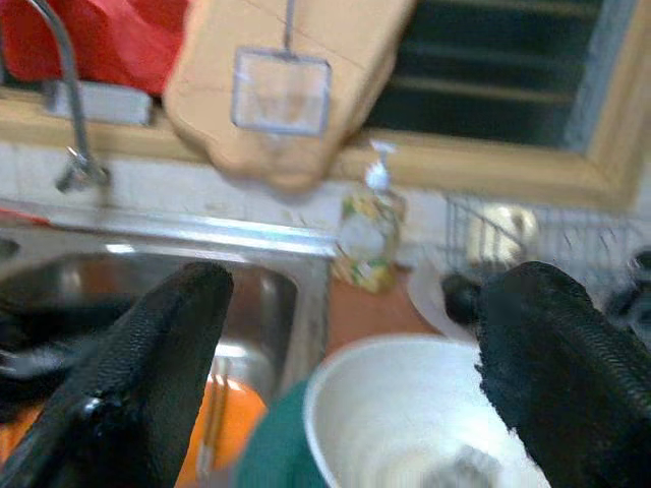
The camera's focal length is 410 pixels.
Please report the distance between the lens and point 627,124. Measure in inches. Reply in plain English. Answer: The camera is separated from point 627,124 by 24.0 inches.
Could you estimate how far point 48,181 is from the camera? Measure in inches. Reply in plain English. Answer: Point 48,181 lies at roughly 25.6 inches from the camera.
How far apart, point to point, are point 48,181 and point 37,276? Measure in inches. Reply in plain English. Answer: Point 48,181 and point 37,276 sit about 7.8 inches from each other.
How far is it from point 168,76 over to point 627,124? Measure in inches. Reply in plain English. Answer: Point 168,76 and point 627,124 are 27.6 inches apart.
